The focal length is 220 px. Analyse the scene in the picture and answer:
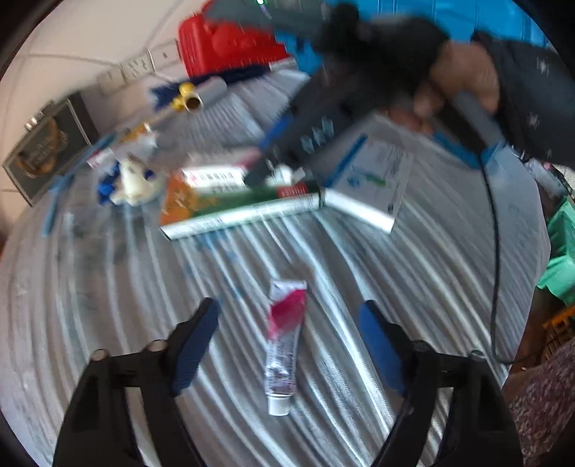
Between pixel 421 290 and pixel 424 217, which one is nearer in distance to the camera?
pixel 421 290

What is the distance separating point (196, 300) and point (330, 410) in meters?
0.124

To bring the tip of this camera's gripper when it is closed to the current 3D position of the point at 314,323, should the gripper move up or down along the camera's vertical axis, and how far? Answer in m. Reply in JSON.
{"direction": "down", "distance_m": 0.020}

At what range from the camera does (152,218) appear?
20.3 cm

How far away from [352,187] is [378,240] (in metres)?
0.052

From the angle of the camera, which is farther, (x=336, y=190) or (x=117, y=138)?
(x=117, y=138)

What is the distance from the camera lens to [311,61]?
0.373 metres

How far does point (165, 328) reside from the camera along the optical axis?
0.143 m

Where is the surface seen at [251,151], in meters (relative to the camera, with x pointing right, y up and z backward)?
(-0.032, 0.084, -0.188)

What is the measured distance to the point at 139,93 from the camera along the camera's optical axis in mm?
417

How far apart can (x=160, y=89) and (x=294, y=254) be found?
19.50 inches

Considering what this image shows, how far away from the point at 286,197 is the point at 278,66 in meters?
0.539

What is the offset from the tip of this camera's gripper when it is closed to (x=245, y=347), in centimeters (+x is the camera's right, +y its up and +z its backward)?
(-2.7, -3.7, -0.6)

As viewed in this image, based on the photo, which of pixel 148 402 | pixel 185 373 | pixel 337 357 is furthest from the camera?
pixel 337 357

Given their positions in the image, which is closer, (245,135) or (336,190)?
(336,190)

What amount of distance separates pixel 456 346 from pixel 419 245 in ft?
0.309

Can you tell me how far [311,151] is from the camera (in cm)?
11.4

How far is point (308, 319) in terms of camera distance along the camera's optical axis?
0.145 meters

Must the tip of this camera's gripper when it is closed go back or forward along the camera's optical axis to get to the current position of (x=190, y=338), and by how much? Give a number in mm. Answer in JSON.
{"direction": "back", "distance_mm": 55}

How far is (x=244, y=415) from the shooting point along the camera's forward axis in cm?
11.0

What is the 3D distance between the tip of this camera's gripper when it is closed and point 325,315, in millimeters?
35

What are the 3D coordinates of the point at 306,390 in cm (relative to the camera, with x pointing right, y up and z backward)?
(1.3, -9.5, -11.8)

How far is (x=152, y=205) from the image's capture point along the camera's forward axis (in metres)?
0.213

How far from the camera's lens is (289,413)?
110 mm

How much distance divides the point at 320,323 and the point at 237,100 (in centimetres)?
41.5

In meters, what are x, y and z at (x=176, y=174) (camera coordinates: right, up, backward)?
(-0.118, 0.074, -0.210)

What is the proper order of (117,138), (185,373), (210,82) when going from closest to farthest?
(185,373) < (117,138) < (210,82)
